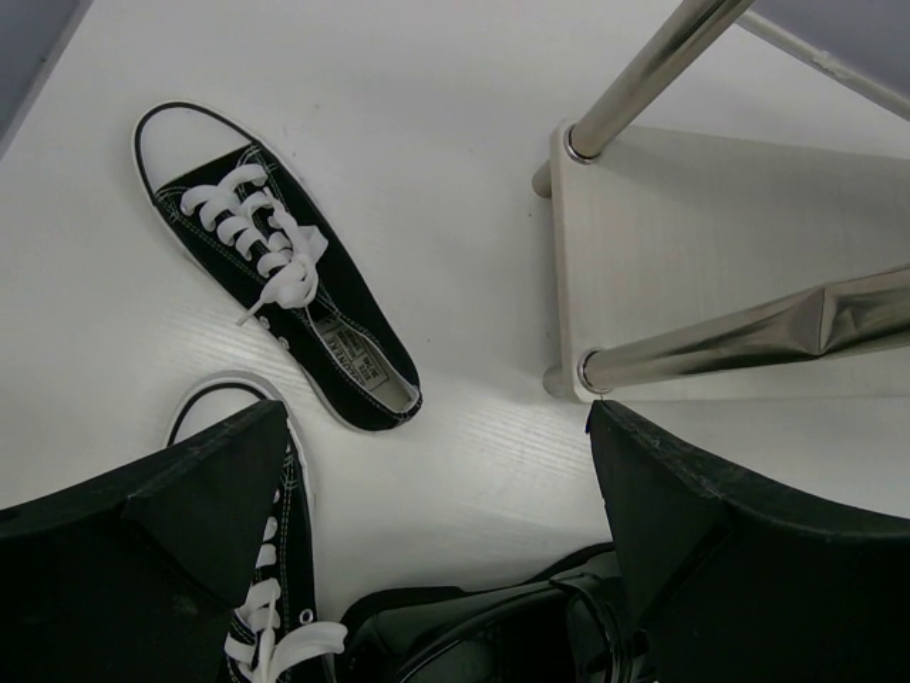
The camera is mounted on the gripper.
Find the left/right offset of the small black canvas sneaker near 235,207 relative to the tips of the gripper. The off-center distance of the small black canvas sneaker near 235,207 from the gripper centerline is 127 mm left.
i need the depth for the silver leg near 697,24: The silver leg near 697,24 appears at a camera distance of 260 mm.
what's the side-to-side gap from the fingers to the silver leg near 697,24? The left/right gap between the gripper fingers and the silver leg near 697,24 measures 119 mm right.
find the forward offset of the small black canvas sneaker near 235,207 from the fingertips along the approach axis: The approach-axis offset between the TCP and the small black canvas sneaker near 235,207 is 193 mm.
